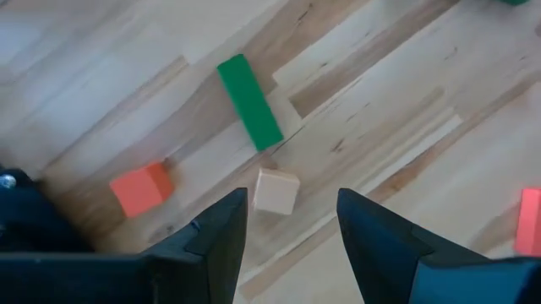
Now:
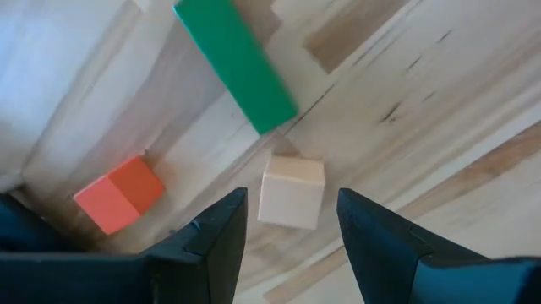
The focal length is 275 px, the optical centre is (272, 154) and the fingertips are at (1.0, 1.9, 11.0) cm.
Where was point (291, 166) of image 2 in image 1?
[277, 172]
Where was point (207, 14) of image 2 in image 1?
[237, 73]
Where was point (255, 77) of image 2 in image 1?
[260, 113]
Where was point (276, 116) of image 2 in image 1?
[270, 139]
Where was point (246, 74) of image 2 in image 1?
[254, 111]
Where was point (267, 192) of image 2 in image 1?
[263, 185]
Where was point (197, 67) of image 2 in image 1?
[218, 104]
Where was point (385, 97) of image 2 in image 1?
[334, 136]
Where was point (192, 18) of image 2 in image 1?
[226, 72]
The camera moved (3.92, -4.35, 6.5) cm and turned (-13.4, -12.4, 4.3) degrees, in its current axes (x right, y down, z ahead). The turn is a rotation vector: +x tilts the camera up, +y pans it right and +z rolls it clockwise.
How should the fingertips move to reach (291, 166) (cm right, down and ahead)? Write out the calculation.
Same point in image 1: (277, 172)
Lens distortion: small
Corrected for the turn = (277, 172) rotated by (13.4, 12.4, -4.3) degrees = (337, 104)
Shift in y = 104 - 166 = -62 px
Pixels from centre = 104 - 154 = -50 px
Depth = (focal length * move down - pixels from centre * move ahead) / shift = (275 * (-4.35) - (-50) * 6.5) / (-62) = (-1196.25 - (-325)) / (-62) = -871.25 / (-62) = 14.1 cm
Right of the camera = (x - centre x) * depth / focal length = (291 - 272) * 14.1 / 275 = 1.0 cm
Down from the camera = (y - centre y) * depth / focal length = (166 - 154) * 14.1 / 275 = 0.6 cm
Offset = (right, down, depth) - fingertips = (1.0, 0.6, 14.1) - (1.0, 1.9, 11.0) = (0.0, -1.3, 3.1) cm
Between the fingers? no
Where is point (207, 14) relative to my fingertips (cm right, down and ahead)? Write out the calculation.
Same point in image 1: (237, 73)
Lens distortion: small
Corrected for the turn = (237, 73) rotated by (13.4, 12.4, -4.3) degrees = (287, -2)
Shift in x = 287 - 207 = 80 px
Pixels from centre = 287 - 272 = 15 px
Depth = (focal length * move right - pixels from centre * move ahead) / shift = (275 * 3.92 - 15 * 6.5) / 80 = (1078 - 97.5) / 80 = 980.5 / 80 = 12.3 cm
Right of the camera = (x - centre x) * depth / focal length = (207 - 272) * 12.3 / 275 = -2.9 cm
Down from the camera = (y - centre y) * depth / focal length = (14 - 154) * 12.3 / 275 = -6.3 cm
Offset = (right, down, depth) - fingertips = (-2.9, -6.3, 12.3) - (1.0, 1.9, 11.0) = (-3.9, -8.2, 1.3) cm
Between the fingers? no
